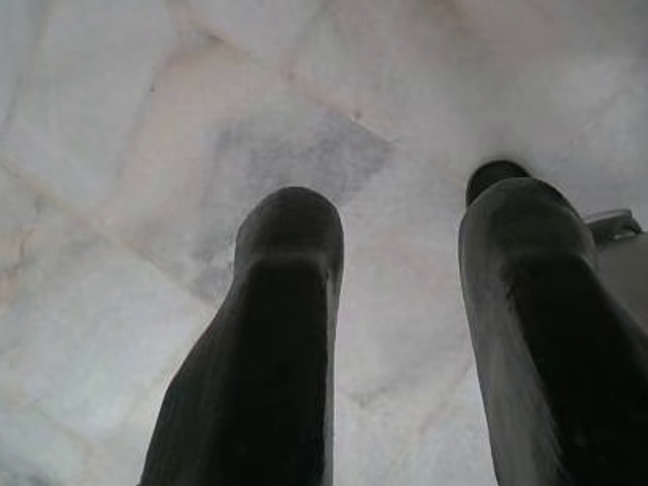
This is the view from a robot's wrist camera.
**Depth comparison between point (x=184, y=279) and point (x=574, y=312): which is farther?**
point (x=184, y=279)

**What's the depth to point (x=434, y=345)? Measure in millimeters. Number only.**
617

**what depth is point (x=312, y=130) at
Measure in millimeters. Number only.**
603

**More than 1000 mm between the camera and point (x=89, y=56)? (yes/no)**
no

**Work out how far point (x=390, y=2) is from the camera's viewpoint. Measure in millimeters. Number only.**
569

